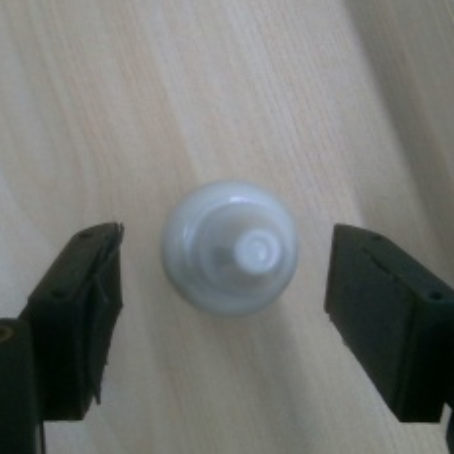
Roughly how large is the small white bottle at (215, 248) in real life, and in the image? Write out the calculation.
Actual size ~ 4.4 cm
Edges: (162, 248), (297, 248)
Size in pixels = 297 - 162 = 135 px
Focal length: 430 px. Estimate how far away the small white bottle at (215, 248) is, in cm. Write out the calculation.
Depth = focal length * actual size / size in pixels = 430 * 4.4 / 135 = 14.0 cm
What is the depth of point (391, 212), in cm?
14.2
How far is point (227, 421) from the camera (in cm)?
14.1
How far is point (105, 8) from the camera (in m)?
0.142
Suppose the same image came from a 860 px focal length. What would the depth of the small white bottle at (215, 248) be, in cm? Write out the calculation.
Depth = focal length * actual size / size in pixels = 860 * 4.4 / 135 = 28.0 cm
